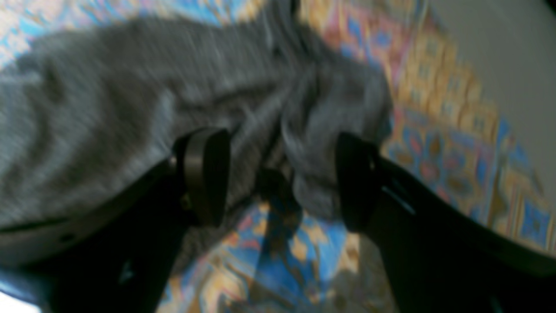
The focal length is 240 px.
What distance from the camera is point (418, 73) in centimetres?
22.1

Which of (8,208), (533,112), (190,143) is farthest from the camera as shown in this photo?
(533,112)

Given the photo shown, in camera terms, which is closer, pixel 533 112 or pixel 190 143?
pixel 190 143

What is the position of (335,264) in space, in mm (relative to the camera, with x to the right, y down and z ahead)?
(42, 79, 175)

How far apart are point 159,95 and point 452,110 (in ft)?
0.817

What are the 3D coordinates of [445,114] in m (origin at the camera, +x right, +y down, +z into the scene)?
(0.148, -0.037, 0.209)

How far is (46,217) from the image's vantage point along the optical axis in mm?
155

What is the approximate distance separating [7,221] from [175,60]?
15.9 centimetres

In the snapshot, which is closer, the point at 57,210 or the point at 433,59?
the point at 57,210

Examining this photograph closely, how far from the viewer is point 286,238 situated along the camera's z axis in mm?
181

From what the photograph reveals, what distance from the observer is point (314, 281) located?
6.77 inches

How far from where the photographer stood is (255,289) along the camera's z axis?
171 mm

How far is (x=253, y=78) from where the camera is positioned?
0.186 meters

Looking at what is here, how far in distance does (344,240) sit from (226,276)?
9.1cm

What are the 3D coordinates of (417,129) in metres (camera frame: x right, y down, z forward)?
(0.120, -0.023, 0.205)

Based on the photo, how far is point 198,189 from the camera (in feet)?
0.279

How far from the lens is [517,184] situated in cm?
19.1

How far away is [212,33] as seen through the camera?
0.204 m

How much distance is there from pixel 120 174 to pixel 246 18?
18.9 centimetres

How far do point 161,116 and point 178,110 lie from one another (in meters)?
0.013

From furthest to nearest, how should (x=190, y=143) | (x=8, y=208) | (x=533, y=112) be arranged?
1. (x=533, y=112)
2. (x=8, y=208)
3. (x=190, y=143)

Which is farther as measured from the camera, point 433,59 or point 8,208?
point 433,59

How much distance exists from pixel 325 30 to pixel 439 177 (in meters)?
0.171
